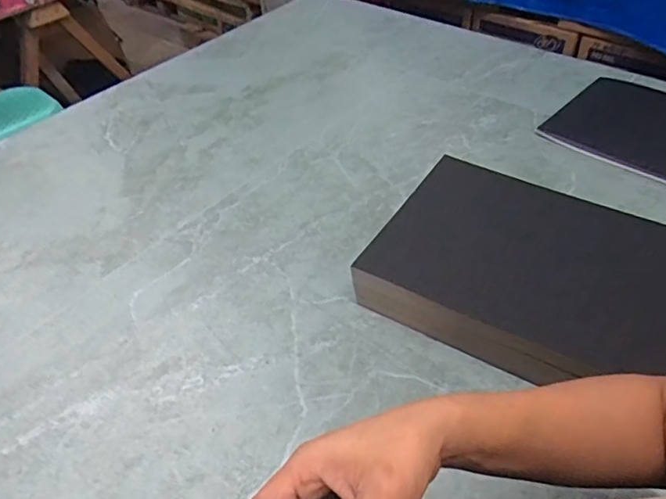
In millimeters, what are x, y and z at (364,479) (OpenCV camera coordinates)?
(16, 118, 276)

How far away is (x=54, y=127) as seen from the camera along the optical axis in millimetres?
1137

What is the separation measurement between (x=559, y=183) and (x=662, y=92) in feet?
1.293

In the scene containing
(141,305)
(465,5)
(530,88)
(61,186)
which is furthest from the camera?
(465,5)

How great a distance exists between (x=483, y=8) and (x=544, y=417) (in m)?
1.768

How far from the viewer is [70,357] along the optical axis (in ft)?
2.256

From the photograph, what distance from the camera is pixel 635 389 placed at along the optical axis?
0.372m

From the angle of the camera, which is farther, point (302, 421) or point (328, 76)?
point (328, 76)

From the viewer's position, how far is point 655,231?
26.47 inches

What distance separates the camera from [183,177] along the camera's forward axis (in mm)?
948

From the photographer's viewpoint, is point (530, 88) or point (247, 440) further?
point (530, 88)

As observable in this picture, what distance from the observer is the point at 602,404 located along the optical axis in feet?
1.172

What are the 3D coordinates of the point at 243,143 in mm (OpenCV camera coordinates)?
(-164, -195, 1003)

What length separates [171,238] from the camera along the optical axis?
0.835 m

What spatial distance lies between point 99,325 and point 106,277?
92mm

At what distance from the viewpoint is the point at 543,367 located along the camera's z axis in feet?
1.881

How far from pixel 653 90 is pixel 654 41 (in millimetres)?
617

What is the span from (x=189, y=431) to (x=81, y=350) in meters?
0.196

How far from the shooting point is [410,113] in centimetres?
101.5

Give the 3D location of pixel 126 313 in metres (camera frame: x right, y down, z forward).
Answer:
(-0.273, 0.084, 0.734)

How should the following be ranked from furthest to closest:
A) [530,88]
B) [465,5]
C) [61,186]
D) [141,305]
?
1. [465,5]
2. [530,88]
3. [61,186]
4. [141,305]

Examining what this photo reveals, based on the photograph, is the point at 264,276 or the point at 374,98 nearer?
the point at 264,276

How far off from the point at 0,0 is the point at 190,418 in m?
1.891
